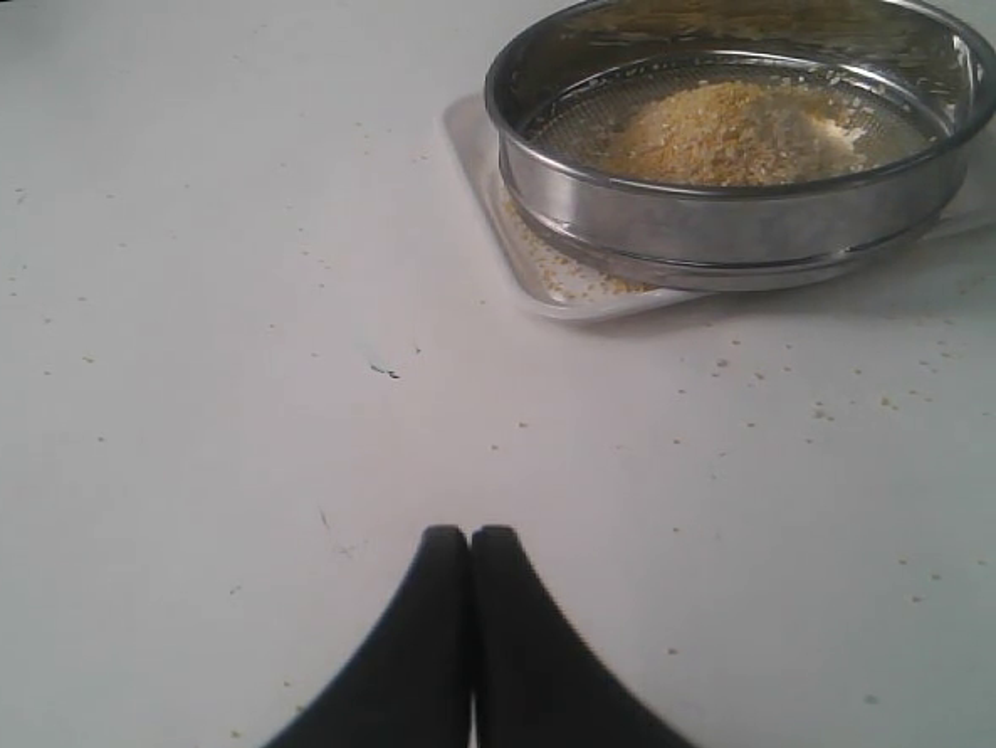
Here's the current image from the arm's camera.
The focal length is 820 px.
The white tray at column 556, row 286 is positioned to the gripper's right.
In the eye-in-hand camera, the up/down gap between the gripper's aim and the sieve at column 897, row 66 is 0.066 m up.
Ignoring sideways offset, the sieve is ahead of the fingertips along the gripper's axis by 0.316 m.
To line the gripper up with the sieve, it needs to move 0.206 m to the right.
In the gripper's forward direction, the gap from the tips to the white tray measures 0.239 m.
